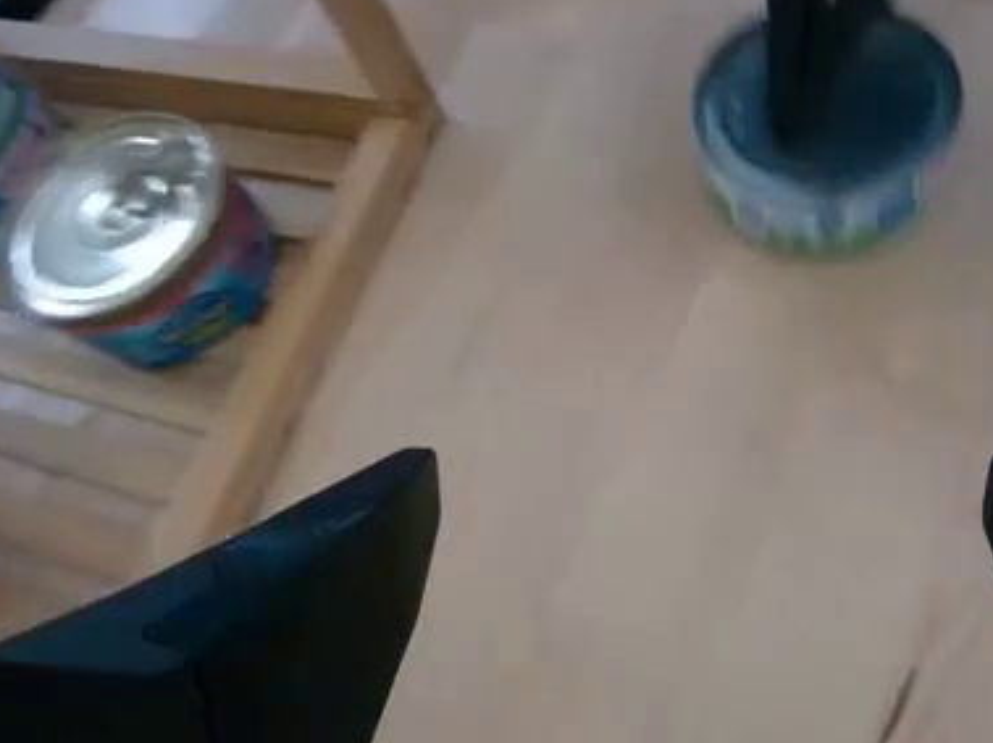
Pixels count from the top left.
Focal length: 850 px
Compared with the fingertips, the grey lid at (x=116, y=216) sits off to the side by 176mm left.
